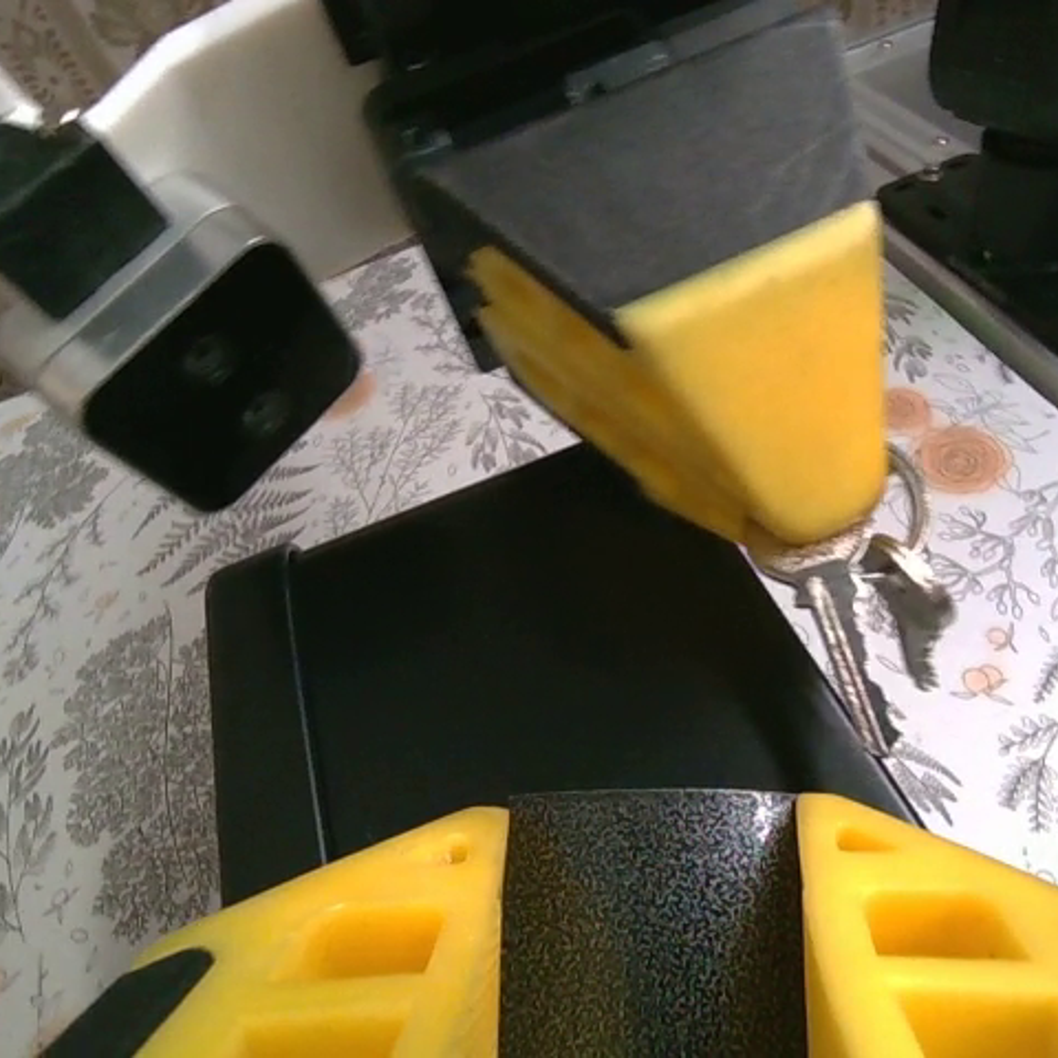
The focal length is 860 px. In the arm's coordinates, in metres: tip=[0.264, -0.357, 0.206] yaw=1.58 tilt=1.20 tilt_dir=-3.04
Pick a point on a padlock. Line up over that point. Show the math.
Padlock: pixel (651, 929)
Where the gripper would land: (647, 844)
Error right in the picture: about 0.002 m
Error up in the picture: about -0.011 m
Picture right, in the arm's axes = (cos(yaw), sin(yaw)) = (cos(1.58), sin(1.58)) = (-0.009, 1.000)
Picture up, in the arm's axes = (-sin(yaw), cos(yaw)) = (-1.000, -0.009)
Move = error right * picture right + error up * picture up = 0.002 * (-0.009, 1.000) + (-0.011) * (-1.000, -0.009) = (0.011, 0.002) m
Target = tip + move = (0.264, -0.357) + (0.011, 0.002) = (0.275, -0.355) m
Length of the move = sqrt(0.011^2 + 0.002^2) = 0.011 m
Lined up already (within 0.02 m)? 0.011 < 0.02, so yes
